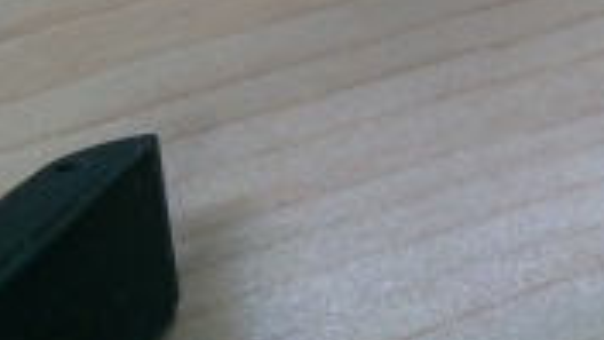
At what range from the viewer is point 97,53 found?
0.09 meters

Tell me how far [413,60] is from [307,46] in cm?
1.3

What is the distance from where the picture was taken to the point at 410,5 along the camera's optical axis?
88 millimetres

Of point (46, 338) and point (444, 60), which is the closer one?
point (46, 338)

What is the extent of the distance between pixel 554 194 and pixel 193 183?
3.9 centimetres

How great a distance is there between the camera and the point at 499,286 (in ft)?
0.24

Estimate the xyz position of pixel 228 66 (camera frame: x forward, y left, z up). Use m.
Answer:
(0.089, 0.008, 0.012)

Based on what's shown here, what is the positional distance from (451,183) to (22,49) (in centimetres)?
5.3

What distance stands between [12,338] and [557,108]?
56 millimetres

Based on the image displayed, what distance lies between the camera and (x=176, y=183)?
0.278 feet

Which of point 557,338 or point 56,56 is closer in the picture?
point 557,338

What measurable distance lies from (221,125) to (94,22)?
0.072 feet

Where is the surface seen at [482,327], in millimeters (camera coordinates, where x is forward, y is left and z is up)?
(73, -18, -16)

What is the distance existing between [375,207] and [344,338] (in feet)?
0.04

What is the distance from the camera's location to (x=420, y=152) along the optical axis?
81 mm

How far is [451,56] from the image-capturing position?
0.277 feet

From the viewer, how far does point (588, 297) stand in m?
0.07

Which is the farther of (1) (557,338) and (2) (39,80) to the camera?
(2) (39,80)

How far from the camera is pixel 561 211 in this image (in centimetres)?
7.5

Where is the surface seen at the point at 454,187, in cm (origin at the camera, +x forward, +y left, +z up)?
(7.9, -1.6, -0.2)

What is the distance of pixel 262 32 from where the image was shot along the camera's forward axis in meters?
0.09
